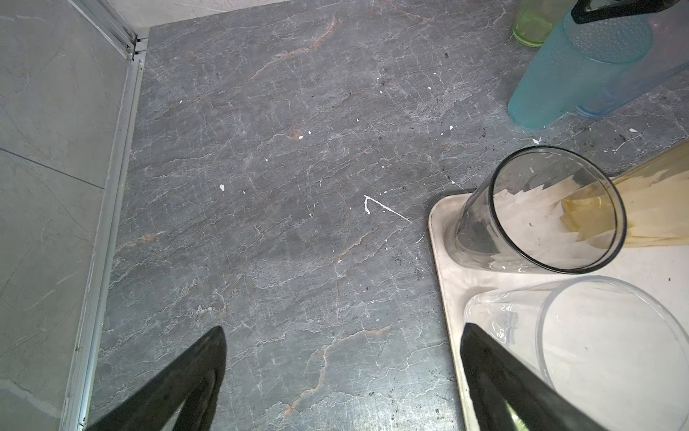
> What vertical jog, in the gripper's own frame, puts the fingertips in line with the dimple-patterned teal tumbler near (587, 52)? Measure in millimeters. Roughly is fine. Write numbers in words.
up by one hundred five millimetres
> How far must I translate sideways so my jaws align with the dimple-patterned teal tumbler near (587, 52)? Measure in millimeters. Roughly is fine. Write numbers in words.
right by two hundred thirty-one millimetres
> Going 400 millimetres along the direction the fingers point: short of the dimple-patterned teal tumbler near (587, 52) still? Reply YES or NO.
NO
